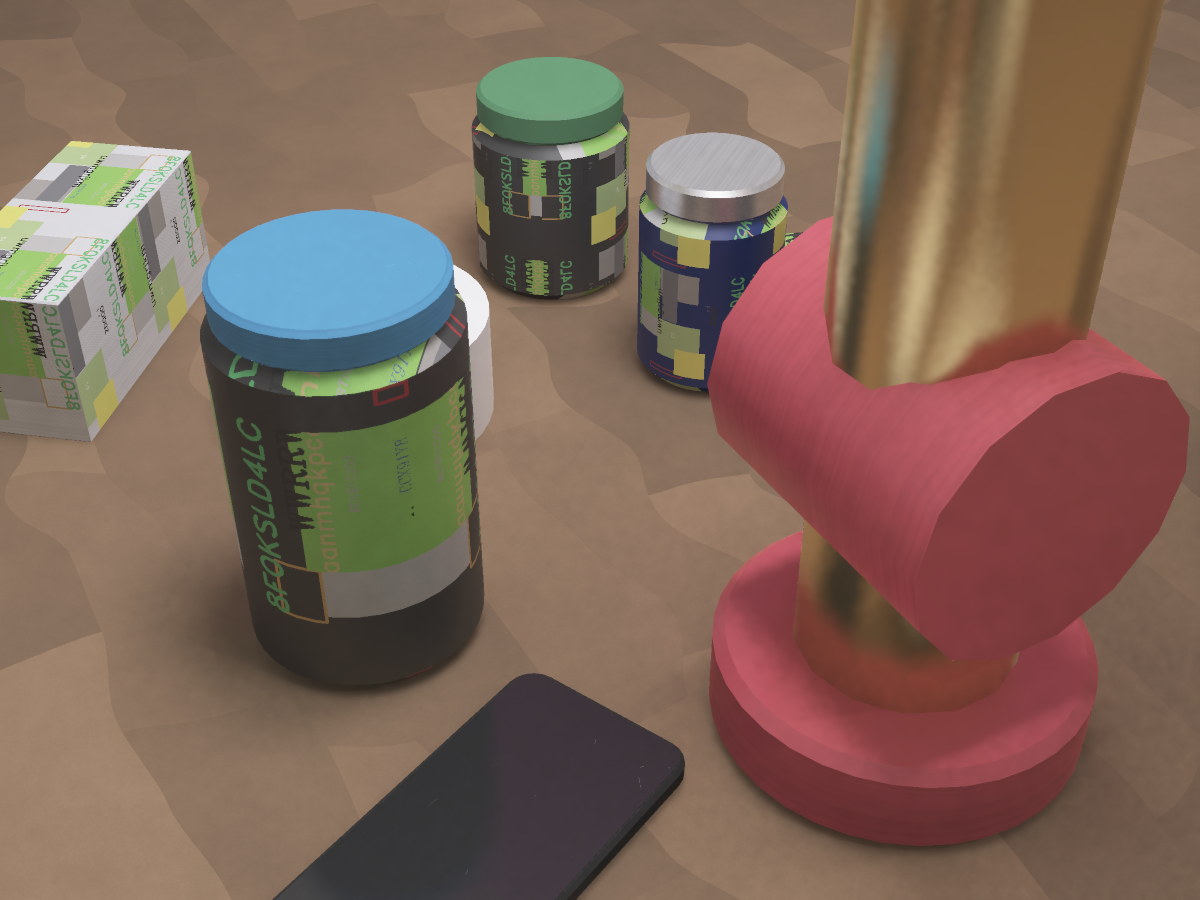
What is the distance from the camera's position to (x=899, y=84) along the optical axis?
37.6cm

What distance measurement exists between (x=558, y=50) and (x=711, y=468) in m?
0.442

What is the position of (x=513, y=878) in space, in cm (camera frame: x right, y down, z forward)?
(-2.6, 12.9, 46.9)

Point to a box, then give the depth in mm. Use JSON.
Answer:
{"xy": [93, 282], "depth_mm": 644}

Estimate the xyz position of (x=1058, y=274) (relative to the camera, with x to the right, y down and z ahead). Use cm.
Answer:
(11.7, -4.5, 39.5)

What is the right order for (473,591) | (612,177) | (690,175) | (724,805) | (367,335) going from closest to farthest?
(367,335)
(724,805)
(473,591)
(690,175)
(612,177)

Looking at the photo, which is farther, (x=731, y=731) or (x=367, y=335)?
(x=731, y=731)

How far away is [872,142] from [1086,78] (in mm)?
54

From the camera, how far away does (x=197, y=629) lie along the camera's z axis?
0.567 m

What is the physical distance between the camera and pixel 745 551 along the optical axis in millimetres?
602

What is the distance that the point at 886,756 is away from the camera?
472 millimetres

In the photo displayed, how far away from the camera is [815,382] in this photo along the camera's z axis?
440 millimetres

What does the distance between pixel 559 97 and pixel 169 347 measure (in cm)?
21.3

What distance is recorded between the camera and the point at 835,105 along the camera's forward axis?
925mm

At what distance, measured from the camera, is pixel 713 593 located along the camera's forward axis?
0.583 meters

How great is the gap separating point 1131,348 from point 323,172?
1.426ft

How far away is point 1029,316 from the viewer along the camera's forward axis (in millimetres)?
401

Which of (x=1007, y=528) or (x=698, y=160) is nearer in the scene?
(x=1007, y=528)
